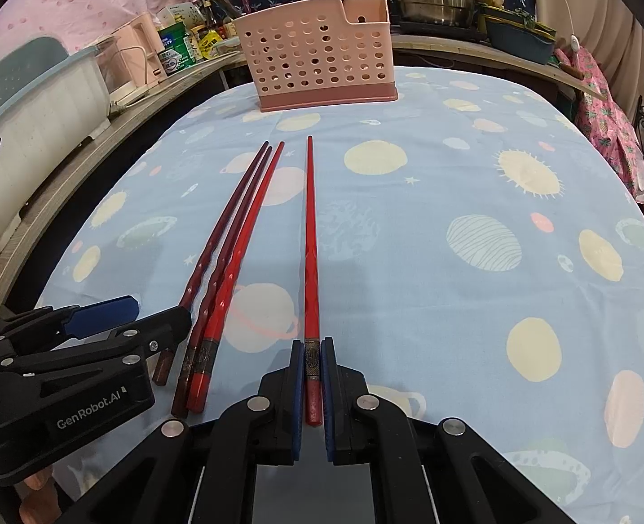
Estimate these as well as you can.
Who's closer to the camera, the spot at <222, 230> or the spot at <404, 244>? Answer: spot at <404, 244>
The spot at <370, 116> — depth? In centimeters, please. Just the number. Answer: 27.1
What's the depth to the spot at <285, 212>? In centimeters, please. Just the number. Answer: 19.2
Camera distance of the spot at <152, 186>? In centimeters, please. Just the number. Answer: 27.2
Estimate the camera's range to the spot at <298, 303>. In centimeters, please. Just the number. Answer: 14.6
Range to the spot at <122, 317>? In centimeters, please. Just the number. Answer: 14.8
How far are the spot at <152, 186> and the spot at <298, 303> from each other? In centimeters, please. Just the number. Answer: 25.0
